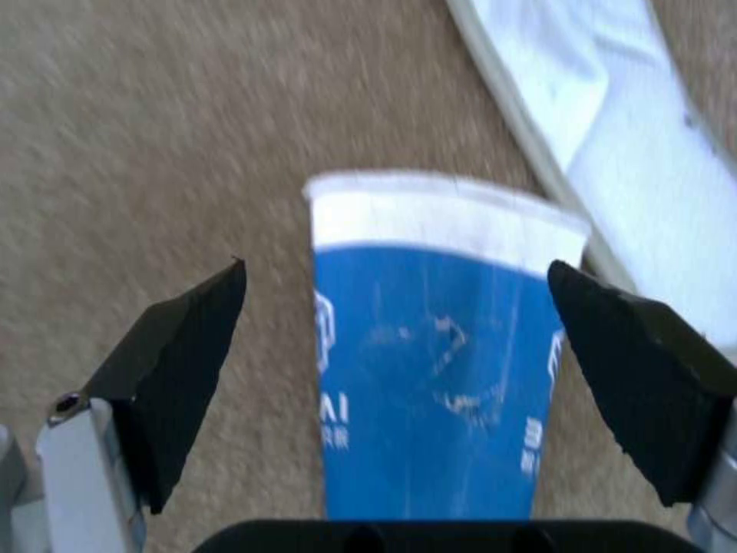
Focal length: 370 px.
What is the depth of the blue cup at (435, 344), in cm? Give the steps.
Physical size ≈ 10.0 cm
Edge pixels: (316, 345), (562, 344)
Size in the image = √((562 − 316)² + (345 − 344)²) = 246 px
Distance from the camera = focal length × physical size ÷ size in the image = 370 × 10.0 ÷ 246 = 15.0 cm
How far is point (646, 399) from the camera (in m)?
0.082
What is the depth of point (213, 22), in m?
0.168
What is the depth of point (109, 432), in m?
0.065
